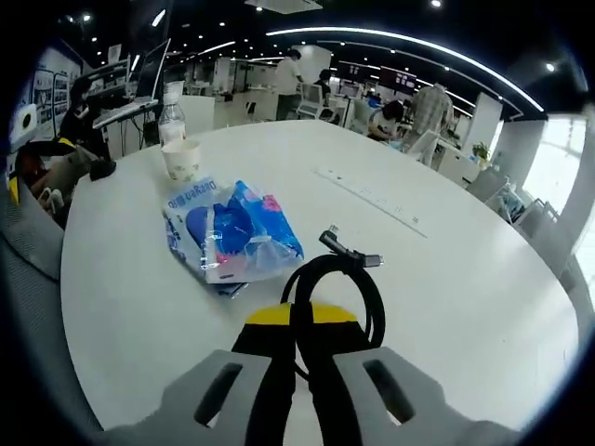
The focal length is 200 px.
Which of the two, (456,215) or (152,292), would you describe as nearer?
(152,292)

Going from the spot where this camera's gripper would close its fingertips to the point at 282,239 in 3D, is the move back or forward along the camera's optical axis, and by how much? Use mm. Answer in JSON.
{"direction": "forward", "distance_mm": 91}

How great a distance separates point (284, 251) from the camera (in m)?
0.173

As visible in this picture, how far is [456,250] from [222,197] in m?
0.441

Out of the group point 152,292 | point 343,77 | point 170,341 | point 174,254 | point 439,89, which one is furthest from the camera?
point 343,77

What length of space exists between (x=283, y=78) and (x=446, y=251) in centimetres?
379.2

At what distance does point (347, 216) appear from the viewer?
33.6 centimetres

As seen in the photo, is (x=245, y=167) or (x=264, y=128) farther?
(x=264, y=128)

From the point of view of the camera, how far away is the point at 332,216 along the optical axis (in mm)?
328

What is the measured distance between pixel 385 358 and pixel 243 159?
0.477 metres

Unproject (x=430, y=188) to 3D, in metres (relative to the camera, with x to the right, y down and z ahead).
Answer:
(0.421, -0.102, 0.534)

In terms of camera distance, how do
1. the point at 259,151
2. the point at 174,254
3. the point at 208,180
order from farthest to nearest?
1. the point at 259,151
2. the point at 208,180
3. the point at 174,254

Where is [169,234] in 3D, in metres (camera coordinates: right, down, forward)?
(-0.180, 0.021, 0.225)

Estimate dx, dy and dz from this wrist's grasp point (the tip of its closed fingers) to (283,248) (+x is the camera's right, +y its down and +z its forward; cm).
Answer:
(-2.7, -3.0, 4.4)

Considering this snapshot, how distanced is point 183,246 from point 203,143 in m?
0.427

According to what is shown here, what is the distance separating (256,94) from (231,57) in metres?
1.968

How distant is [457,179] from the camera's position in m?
2.153

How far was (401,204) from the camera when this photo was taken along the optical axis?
1.330ft

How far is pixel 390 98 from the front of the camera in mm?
2427

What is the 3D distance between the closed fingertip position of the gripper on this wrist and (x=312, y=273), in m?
0.019

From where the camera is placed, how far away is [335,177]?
44.2cm

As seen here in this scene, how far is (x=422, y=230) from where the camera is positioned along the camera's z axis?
342mm

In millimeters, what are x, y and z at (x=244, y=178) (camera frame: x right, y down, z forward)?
(-115, -82, 379)

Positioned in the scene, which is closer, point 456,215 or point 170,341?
point 170,341

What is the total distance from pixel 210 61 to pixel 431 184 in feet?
22.067

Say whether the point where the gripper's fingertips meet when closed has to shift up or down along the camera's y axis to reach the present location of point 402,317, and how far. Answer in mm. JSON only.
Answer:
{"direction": "down", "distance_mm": 64}

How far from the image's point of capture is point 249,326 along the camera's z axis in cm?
8.1
